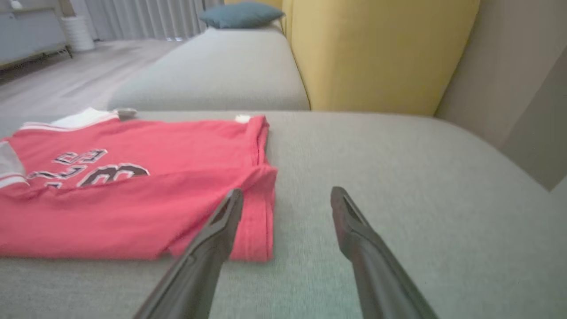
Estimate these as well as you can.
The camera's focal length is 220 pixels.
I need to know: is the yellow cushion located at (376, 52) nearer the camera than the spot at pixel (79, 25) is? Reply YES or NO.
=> YES
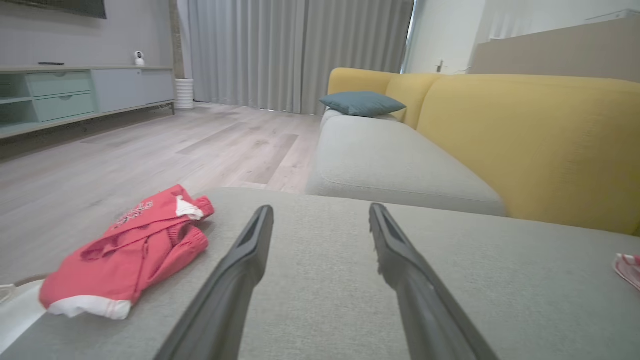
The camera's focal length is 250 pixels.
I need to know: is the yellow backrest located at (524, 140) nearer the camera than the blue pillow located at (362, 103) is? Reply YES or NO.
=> YES
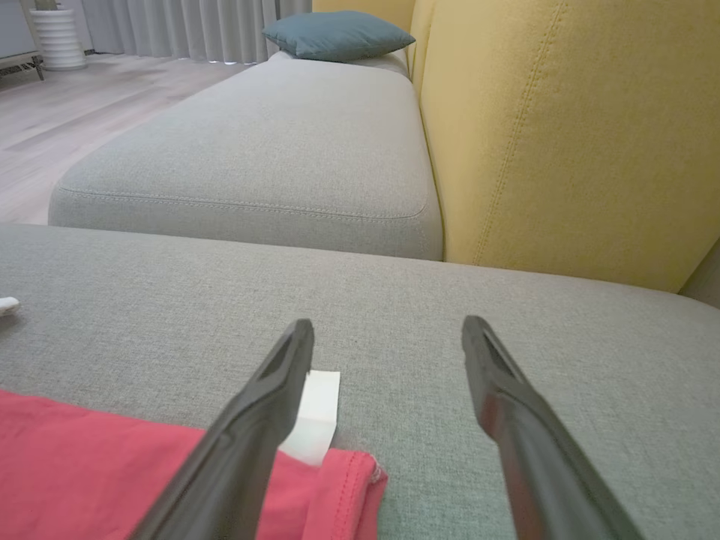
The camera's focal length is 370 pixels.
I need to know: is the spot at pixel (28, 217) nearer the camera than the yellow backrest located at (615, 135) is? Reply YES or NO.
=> NO
